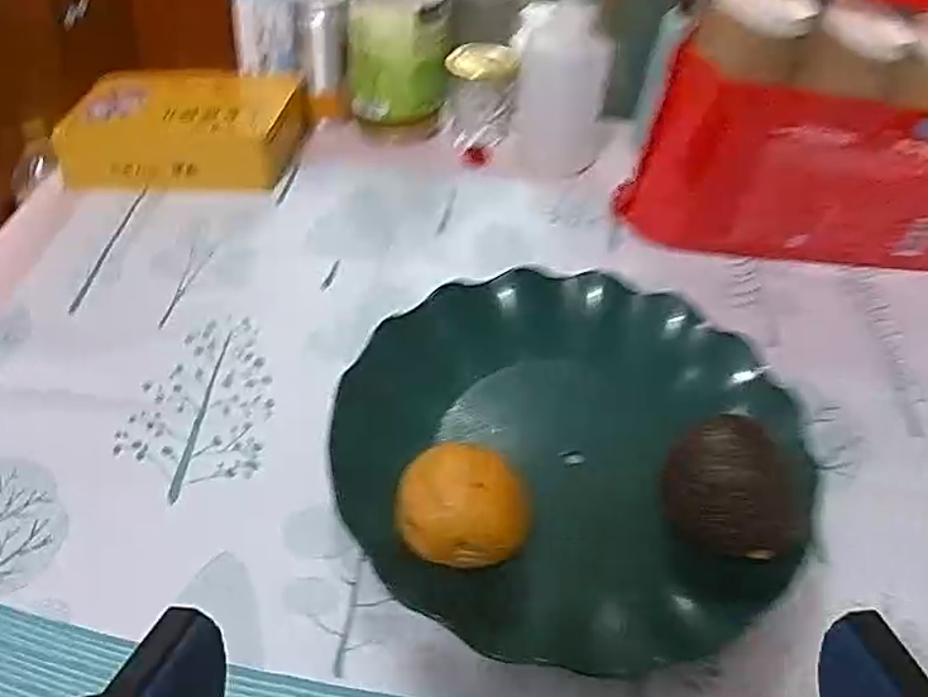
Going straight from the yellow fruit at <464, 505> to the yellow tissue box at <140, 128> covers three hundred eighty-three millimetres.
The width across the yellow fruit at <464, 505> works out to fifty-four millimetres.
From where the picture was taken, the green plate at <583, 373> is about four hundred eighteen millimetres away.
